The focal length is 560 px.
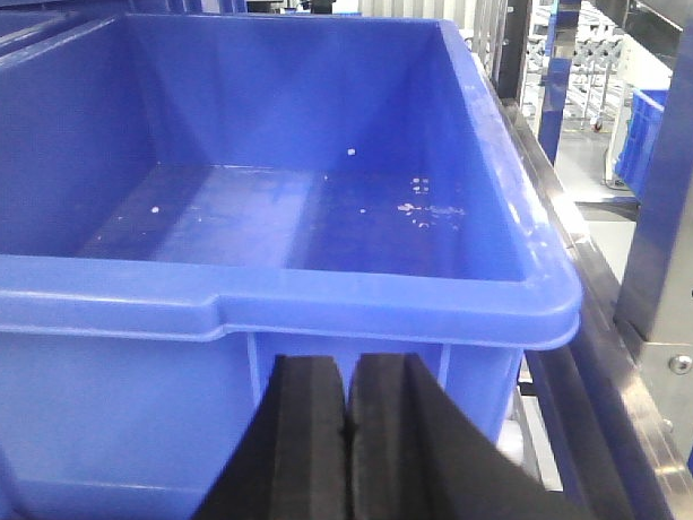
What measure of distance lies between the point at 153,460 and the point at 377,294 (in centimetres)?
13.6

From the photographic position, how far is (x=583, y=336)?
381 mm

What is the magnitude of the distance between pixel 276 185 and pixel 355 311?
440mm

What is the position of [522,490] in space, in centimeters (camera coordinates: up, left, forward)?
(-3.1, -2.4, 7.7)

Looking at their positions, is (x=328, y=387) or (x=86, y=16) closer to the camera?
(x=328, y=387)

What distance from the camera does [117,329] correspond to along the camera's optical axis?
186mm

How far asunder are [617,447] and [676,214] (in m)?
0.135

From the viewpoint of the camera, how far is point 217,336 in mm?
185

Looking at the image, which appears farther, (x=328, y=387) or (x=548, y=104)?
(x=548, y=104)

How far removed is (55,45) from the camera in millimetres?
449

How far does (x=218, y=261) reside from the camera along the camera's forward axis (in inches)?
19.01

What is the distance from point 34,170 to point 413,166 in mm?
370

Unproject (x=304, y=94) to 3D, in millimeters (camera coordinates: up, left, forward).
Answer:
(177, 44, 593)

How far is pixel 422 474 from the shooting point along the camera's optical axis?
0.086 metres

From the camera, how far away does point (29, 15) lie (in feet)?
1.893

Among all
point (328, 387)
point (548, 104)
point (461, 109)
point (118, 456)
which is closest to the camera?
point (328, 387)

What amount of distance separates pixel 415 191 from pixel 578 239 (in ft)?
0.546

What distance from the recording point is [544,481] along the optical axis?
364 millimetres

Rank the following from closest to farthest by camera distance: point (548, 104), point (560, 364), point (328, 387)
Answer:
point (328, 387)
point (560, 364)
point (548, 104)

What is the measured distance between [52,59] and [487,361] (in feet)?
1.387

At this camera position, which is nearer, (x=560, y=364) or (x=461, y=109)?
(x=461, y=109)

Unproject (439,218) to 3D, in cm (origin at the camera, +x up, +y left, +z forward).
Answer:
(3.8, -8.5, 51.0)

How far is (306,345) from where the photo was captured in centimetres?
19.9
